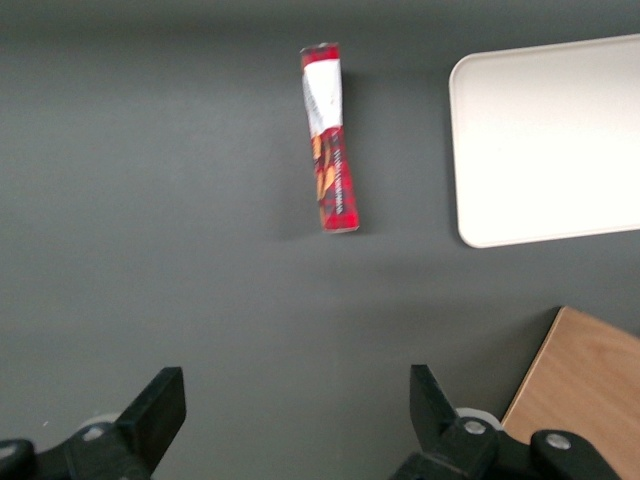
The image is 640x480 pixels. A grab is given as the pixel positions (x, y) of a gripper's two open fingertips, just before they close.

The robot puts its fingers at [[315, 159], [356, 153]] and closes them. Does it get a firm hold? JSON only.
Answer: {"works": true}

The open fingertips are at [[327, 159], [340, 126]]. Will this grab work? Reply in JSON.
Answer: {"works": false, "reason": "too_narrow"}

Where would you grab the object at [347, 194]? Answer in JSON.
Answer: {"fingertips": [[316, 145], [350, 140]]}

